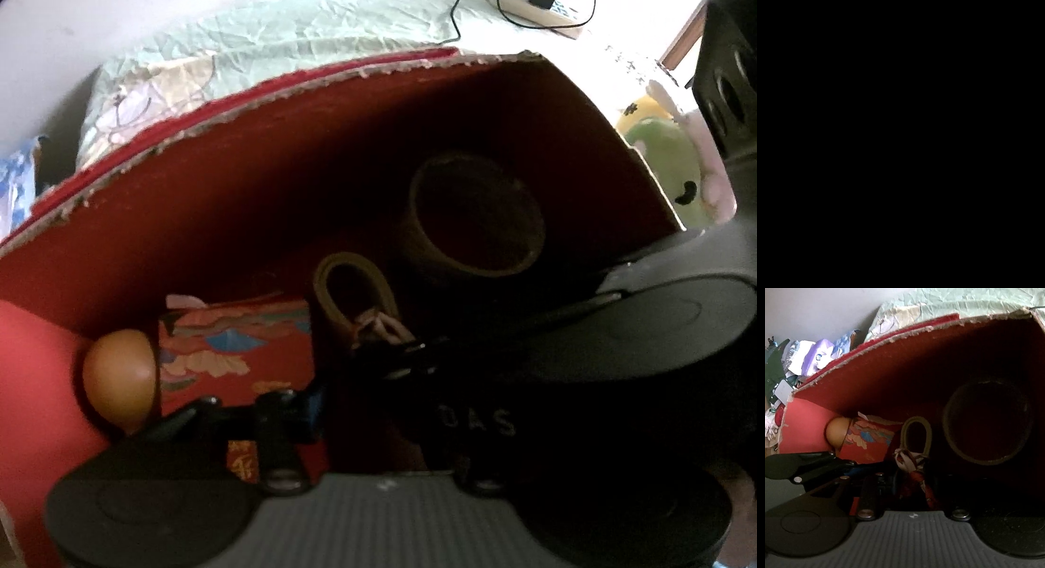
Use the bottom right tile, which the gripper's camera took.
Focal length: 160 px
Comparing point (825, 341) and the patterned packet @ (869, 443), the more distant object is point (825, 341).
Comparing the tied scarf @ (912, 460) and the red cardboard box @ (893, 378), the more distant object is the red cardboard box.
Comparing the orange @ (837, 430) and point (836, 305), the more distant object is point (836, 305).
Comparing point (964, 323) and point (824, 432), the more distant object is point (824, 432).
